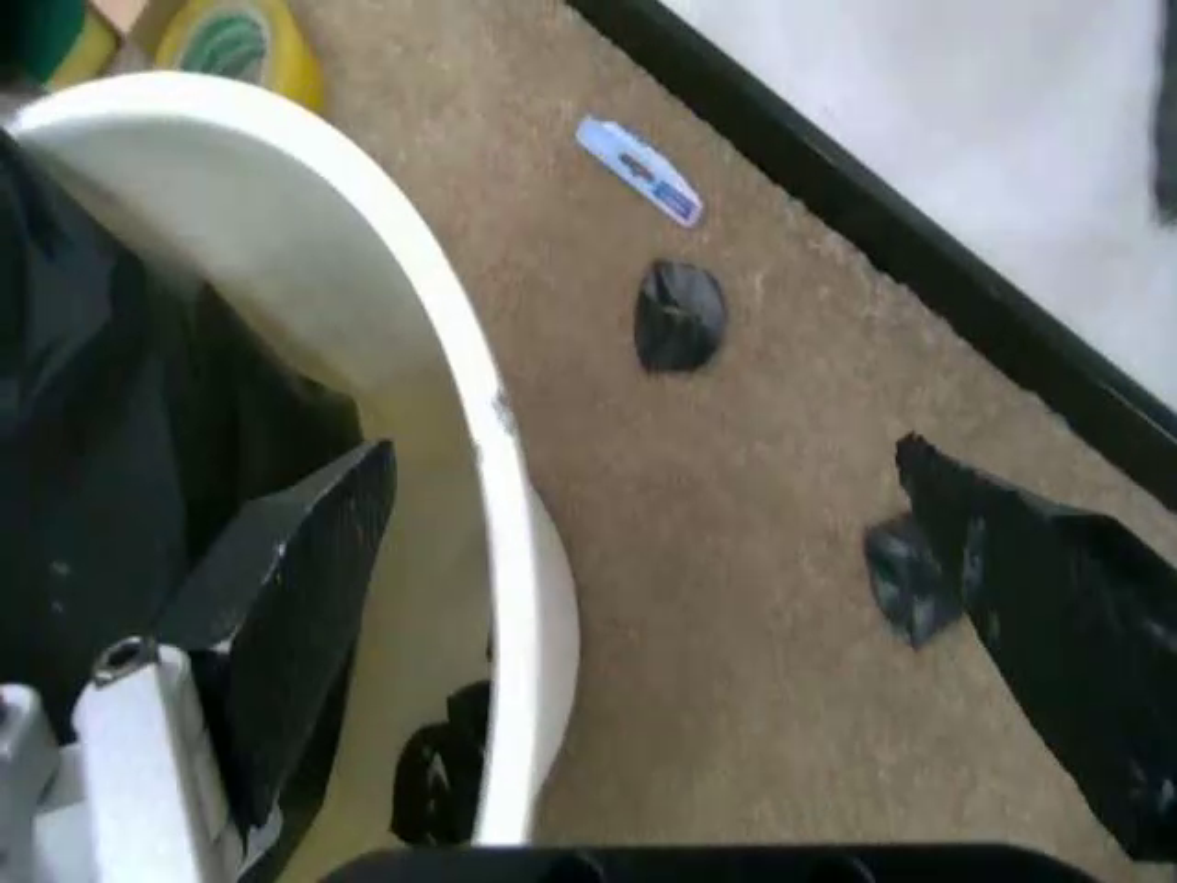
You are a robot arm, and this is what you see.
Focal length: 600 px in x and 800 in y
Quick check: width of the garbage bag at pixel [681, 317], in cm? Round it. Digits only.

6

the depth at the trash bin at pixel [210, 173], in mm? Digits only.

186

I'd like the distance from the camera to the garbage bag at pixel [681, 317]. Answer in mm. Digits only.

428

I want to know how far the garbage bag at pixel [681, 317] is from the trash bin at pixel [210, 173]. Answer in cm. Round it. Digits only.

31

